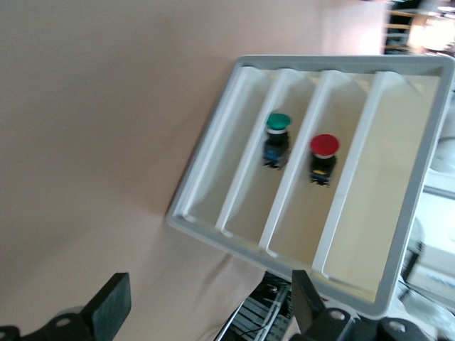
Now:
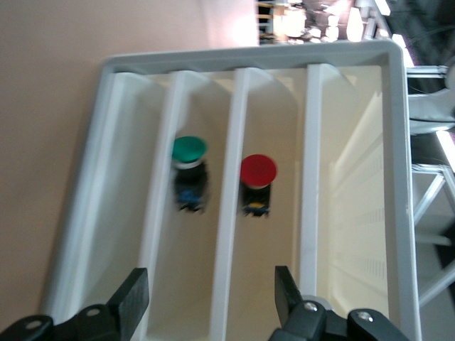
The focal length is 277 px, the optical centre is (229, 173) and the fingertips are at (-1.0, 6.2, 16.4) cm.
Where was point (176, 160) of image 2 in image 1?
[268, 126]
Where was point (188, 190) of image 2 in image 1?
[272, 149]
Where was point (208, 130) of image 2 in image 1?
[297, 112]
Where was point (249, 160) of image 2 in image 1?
[319, 137]
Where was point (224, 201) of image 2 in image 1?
[289, 162]
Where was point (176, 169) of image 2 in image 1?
[267, 133]
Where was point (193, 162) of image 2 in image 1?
[279, 130]
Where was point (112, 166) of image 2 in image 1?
[228, 127]
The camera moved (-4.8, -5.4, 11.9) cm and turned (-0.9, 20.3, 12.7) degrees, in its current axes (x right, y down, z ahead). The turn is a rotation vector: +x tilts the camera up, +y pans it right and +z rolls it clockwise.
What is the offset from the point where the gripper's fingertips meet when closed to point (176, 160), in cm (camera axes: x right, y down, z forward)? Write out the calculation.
Same point in image 1: (268, 126)
Lens distortion: small
Without the rotation = (268, 126) rotated by (0.9, -20.3, -12.7) degrees = (157, 124)
Shift in y = 124 − 160 = -36 px
Pixels from centre = 124 − 173 = -49 px
Depth = (focal length × move down − pixels from centre × move ahead) ÷ shift = (277 × (-5.4) − (-49) × 11.9) ÷ (-36) = (-1495.8 − (-583.1)) ÷ (-36) = -912.7 ÷ (-36) = 25.4 cm
Right of the camera = (x − centre x) × depth ÷ focal length = (176 − 229) × 25.4 ÷ 277 = -4.9 cm
Down from the camera = (y − centre y) × depth ÷ focal length = (160 − 173) × 25.4 ÷ 277 = -1.2 cm
Offset = (right, down, depth) − fingertips = (-4.9, -1.2, 25.4) − (-1.0, 6.2, 16.4) = (-3.9, -7.4, 9.0) cm
Between the fingers? no
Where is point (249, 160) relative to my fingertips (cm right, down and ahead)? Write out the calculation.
Same point in image 1: (319, 137)
Lens distortion: small
Without the rotation = (319, 137) rotated by (0.9, -20.3, -12.7) degrees = (209, 127)
Shift in x = 209 − 249 = -40 px
Pixels from centre = 209 − 229 = -20 px
Depth = (focal length × move right − pixels from centre × move ahead) ÷ shift = (277 × (-4.8) − (-20) × 11.9) ÷ (-40) = (-1329.6 − (-238)) ÷ (-40) = -1091.6 ÷ (-40) = 27.3 cm
Right of the camera = (x − centre x) × depth ÷ focal length = (249 − 229) × 27.3 ÷ 277 = 2.0 cm
Down from the camera = (y − centre y) × depth ÷ focal length = (160 − 173) × 27.3 ÷ 277 = -1.3 cm
Offset = (right, down, depth) − fingertips = (2.0, -1.3, 27.3) − (-1.0, 6.2, 16.4) = (3.0, -7.5, 10.9) cm
Between the fingers? no
